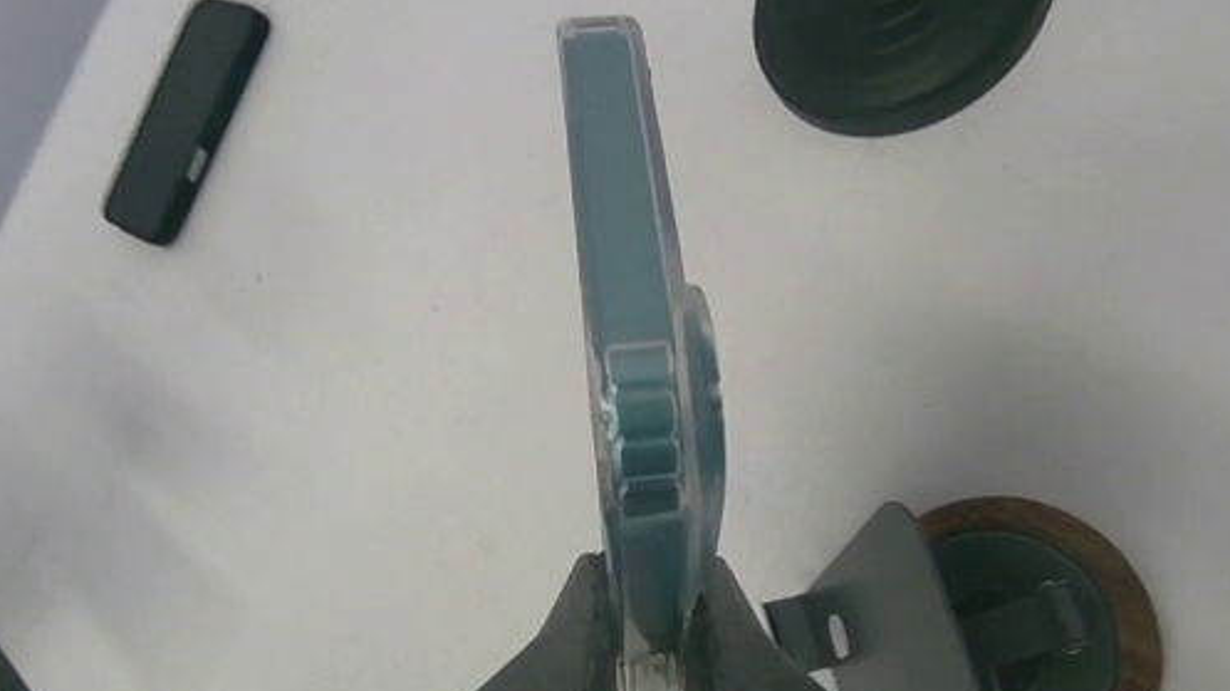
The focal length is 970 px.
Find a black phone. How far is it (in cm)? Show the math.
Pixel: (201, 85)
Endpoints: (134, 233), (237, 3)
Apparent size = √((237 - 134)² + (233 - 3)²) = 252 px
True size ≈ 14.8 cm
Depth = focal length · true size / apparent size = 970 · 14.8 / 252 = 57.0 cm
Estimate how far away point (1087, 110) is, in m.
0.320
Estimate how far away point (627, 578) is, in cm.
10.9
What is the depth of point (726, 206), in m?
0.381
